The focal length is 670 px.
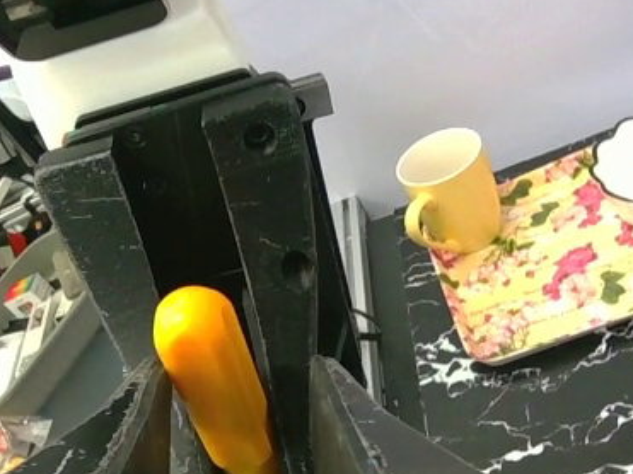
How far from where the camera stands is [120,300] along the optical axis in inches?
6.43

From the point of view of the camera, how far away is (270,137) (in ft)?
0.523

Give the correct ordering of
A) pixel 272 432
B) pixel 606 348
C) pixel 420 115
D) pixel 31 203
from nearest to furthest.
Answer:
pixel 272 432, pixel 606 348, pixel 420 115, pixel 31 203

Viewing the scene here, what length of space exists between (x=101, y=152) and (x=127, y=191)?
0.011m

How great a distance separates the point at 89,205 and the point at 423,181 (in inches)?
20.97

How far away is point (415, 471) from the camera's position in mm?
89

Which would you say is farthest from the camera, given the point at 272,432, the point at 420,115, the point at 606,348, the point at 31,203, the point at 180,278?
the point at 31,203

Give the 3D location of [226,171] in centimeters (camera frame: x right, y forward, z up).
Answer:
(-2.1, 15.8, 1.5)

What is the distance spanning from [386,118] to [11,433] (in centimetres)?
57.4

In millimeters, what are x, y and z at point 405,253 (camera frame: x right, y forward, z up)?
(93, 729, -18)

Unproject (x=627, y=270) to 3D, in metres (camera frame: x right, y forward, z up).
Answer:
(0.258, 0.583, -0.029)

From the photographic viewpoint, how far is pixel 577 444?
1.620 ft

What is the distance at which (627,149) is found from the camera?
62.9 cm

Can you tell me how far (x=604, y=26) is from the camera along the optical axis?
2.325 ft

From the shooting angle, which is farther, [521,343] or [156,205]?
[521,343]

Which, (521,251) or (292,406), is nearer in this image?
(292,406)

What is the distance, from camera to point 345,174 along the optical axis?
821 millimetres

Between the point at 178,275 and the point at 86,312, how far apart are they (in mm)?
723

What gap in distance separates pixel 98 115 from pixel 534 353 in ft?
1.568

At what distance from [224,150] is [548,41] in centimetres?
64.2

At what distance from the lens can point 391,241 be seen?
0.761 metres

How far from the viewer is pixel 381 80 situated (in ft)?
2.446
